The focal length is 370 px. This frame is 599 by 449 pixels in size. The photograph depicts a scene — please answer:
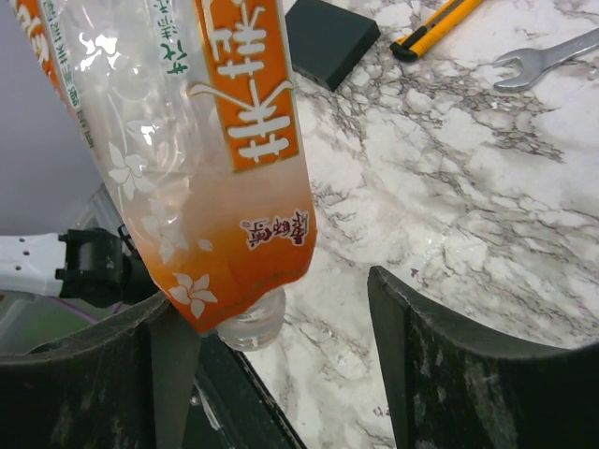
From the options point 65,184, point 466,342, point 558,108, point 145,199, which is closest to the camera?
point 466,342

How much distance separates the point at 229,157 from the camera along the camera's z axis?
0.302 ft

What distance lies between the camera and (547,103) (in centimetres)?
35.9

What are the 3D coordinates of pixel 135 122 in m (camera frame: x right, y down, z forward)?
(-0.040, -0.025, 0.088)

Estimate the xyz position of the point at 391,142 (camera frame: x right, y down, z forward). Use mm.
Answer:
(105, -100, 432)

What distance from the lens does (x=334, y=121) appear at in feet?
1.586

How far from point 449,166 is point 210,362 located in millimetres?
371

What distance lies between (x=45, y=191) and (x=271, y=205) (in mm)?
731

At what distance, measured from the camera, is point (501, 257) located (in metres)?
0.339

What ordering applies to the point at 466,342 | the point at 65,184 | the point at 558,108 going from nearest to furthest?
the point at 466,342 → the point at 558,108 → the point at 65,184

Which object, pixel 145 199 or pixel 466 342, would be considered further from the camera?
pixel 145 199

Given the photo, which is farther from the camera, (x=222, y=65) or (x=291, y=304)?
(x=291, y=304)

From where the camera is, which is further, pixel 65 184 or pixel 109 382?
pixel 65 184

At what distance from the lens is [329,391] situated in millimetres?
381

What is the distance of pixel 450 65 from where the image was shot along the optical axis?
1.390 ft

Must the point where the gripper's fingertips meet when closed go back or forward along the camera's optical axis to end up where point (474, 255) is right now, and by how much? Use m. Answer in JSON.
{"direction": "forward", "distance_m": 0.203}

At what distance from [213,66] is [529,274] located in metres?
0.337

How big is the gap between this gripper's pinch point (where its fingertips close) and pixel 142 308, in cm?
6.1

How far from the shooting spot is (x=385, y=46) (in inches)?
18.85

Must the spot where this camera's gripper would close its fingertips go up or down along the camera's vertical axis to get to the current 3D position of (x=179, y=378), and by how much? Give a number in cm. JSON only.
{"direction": "down", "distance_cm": 2.7}

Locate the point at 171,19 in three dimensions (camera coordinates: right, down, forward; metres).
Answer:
(-0.029, -0.047, 0.081)

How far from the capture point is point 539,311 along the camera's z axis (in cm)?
31.3

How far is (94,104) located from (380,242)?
0.346 meters

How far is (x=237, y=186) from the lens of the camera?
9.5cm

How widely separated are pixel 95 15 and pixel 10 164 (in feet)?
2.243

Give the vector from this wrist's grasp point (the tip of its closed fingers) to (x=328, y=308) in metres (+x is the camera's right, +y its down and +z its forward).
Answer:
(0.034, 0.071, 0.261)
